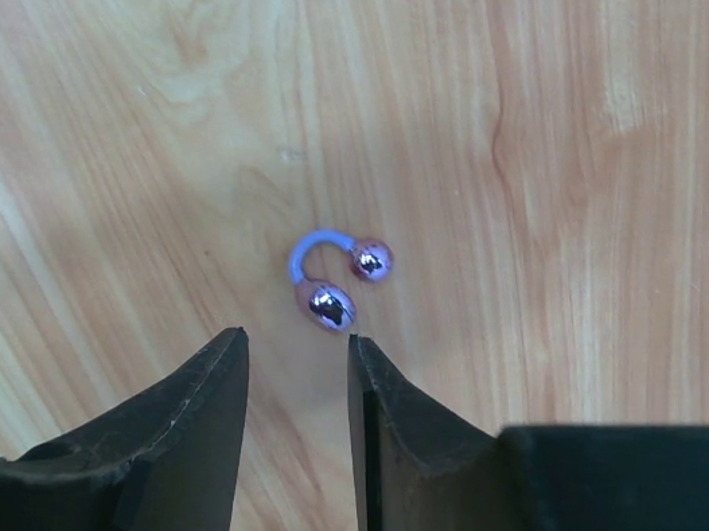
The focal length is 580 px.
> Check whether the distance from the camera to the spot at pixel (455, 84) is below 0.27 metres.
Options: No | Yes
Yes
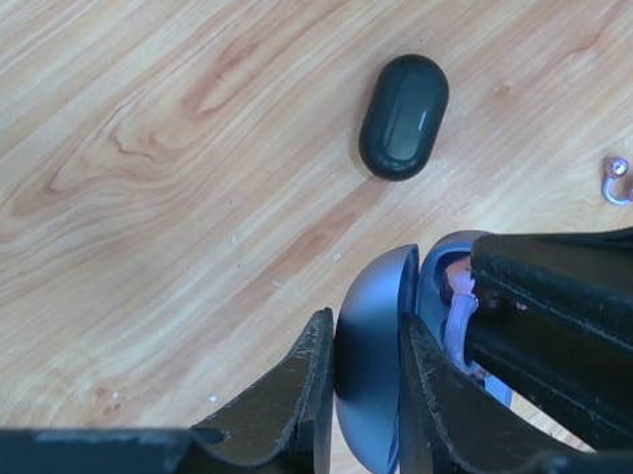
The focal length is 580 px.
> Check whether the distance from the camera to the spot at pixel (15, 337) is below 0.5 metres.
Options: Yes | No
Yes
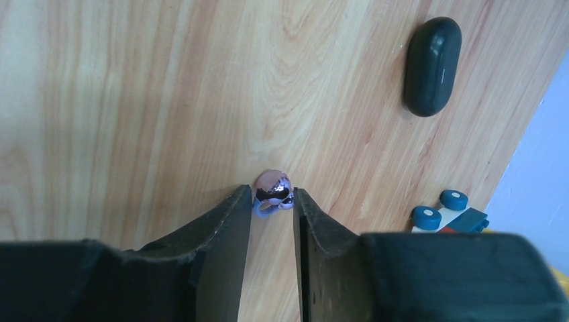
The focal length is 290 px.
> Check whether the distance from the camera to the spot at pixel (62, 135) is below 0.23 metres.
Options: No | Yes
Yes
